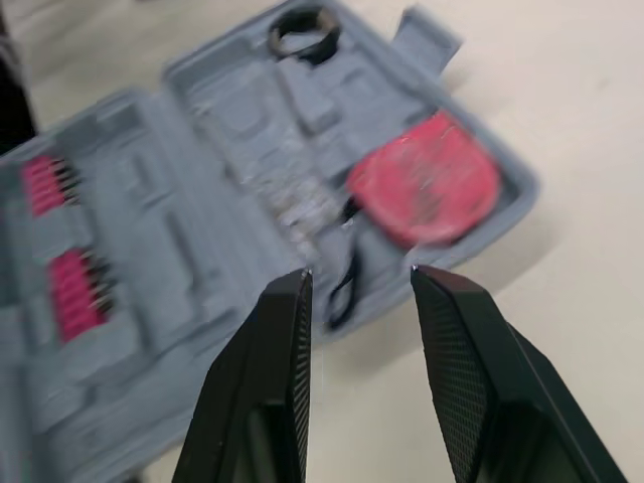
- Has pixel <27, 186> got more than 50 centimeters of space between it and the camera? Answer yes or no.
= No.
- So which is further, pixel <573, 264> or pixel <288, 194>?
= pixel <288, 194>
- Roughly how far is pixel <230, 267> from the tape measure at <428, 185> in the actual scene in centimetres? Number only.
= 9.5
